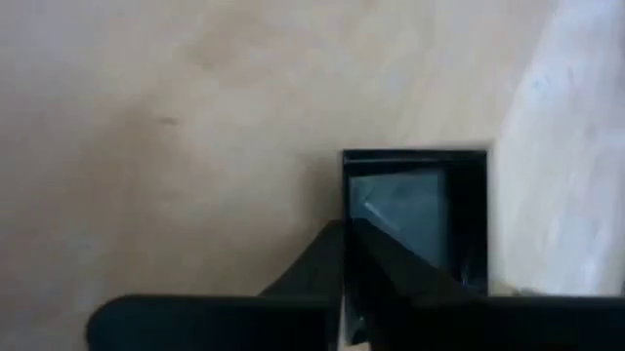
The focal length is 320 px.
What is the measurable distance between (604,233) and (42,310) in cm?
38.9

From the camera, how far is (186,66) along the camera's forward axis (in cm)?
8.1

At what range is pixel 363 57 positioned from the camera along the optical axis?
0.376 ft

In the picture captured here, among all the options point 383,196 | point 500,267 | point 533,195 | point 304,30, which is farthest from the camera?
point 533,195

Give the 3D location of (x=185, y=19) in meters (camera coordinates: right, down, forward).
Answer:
(-0.033, -0.041, 0.080)

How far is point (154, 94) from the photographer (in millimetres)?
77

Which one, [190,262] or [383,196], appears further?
[383,196]

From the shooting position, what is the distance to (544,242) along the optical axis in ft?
0.69

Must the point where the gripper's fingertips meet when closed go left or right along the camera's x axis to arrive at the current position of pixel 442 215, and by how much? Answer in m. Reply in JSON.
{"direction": "right", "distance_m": 0.045}

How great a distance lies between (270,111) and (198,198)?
3.3 centimetres

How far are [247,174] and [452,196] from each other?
3.70 inches

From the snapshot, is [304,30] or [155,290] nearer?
[155,290]

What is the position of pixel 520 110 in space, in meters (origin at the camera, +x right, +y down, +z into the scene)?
(0.122, -0.040, 0.185)

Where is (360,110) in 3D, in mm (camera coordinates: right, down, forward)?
(17, -24, 115)

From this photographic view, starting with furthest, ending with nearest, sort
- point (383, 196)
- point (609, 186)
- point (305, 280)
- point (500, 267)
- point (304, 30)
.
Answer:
point (609, 186), point (500, 267), point (383, 196), point (304, 30), point (305, 280)

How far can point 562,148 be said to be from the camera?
0.728 ft

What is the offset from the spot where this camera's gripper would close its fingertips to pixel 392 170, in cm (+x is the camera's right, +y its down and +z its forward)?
(2.0, -2.1, 1.4)

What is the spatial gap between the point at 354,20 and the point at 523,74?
13.2 centimetres

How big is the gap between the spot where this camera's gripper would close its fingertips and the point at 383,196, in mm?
23

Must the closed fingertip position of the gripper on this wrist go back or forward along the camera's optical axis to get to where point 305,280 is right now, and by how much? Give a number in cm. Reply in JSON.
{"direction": "back", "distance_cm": 4.5}

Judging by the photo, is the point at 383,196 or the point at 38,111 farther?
the point at 383,196

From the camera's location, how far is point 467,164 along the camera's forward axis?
14.3cm

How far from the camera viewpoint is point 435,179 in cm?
13.5

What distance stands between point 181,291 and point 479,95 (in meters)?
0.16

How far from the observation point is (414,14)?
0.424ft

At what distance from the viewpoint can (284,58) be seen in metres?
0.10

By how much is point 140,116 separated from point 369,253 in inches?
2.60
